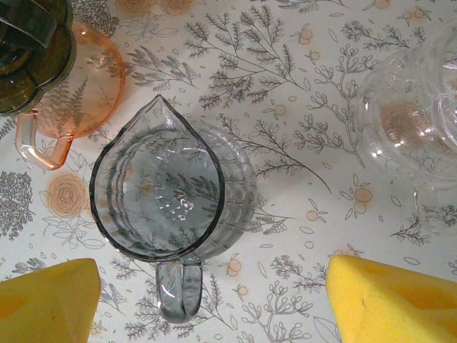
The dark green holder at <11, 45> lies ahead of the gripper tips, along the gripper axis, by 12.0 cm.
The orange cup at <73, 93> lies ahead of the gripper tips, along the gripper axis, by 21.4 cm.
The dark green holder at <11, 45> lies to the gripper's left.
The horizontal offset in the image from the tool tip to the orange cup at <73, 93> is 12.7 cm to the left.
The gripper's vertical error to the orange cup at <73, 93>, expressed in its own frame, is 0.4 cm up.
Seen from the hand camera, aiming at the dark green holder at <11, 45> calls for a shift up.
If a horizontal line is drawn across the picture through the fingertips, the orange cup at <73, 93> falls above it.
